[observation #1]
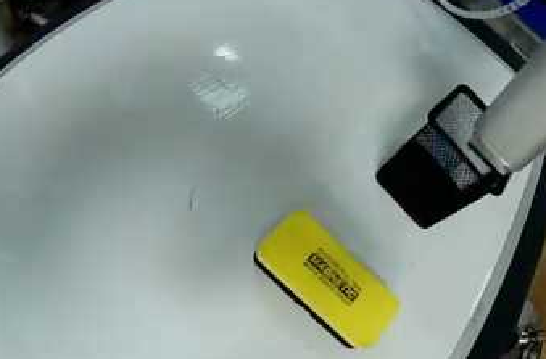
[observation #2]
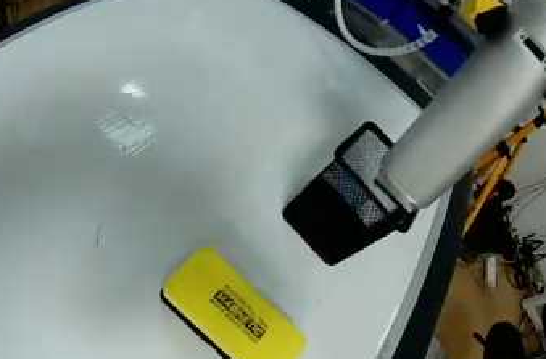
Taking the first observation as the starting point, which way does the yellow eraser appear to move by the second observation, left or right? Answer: Left.
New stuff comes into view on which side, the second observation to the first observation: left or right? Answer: Left.
